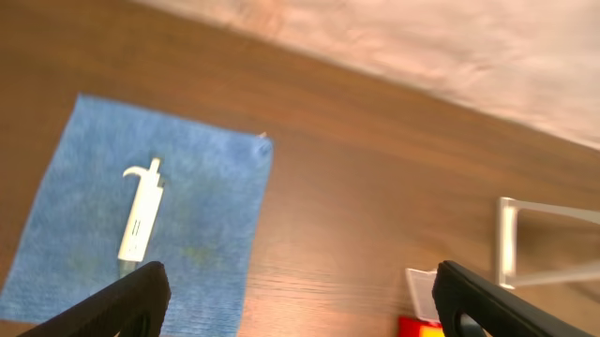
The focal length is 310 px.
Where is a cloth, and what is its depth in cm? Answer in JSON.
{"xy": [216, 165], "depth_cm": 46.2}
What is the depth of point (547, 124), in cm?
62.6
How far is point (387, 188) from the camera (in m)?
0.54
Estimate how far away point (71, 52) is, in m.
0.44
